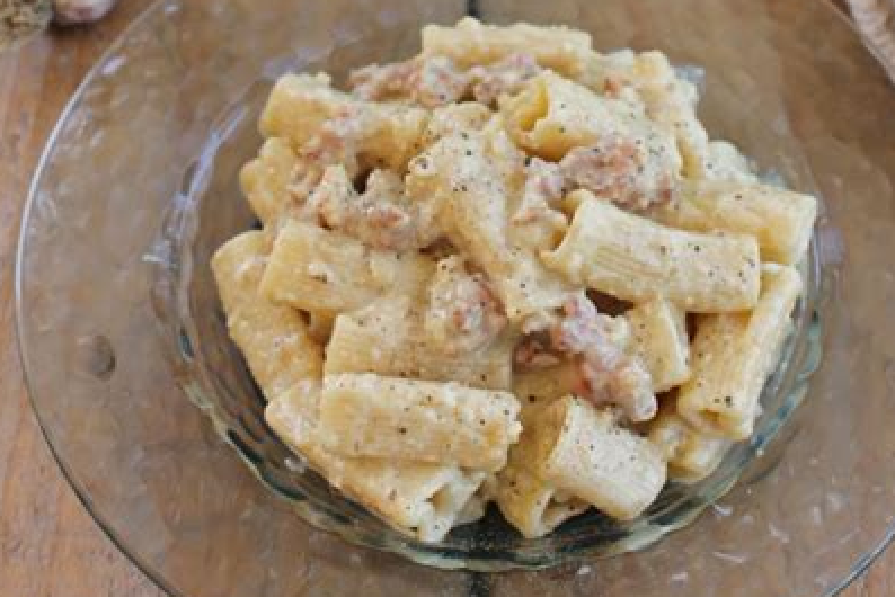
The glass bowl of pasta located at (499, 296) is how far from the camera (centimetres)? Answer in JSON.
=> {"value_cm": 60.3}
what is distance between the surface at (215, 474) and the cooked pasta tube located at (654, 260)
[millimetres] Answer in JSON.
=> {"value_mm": 125}
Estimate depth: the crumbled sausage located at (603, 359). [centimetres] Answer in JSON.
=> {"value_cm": 59.6}
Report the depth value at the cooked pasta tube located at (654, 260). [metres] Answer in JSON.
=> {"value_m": 0.611}
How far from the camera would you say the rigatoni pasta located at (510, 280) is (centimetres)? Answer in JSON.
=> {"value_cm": 60.2}
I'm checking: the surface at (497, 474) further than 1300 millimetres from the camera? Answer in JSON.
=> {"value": false}
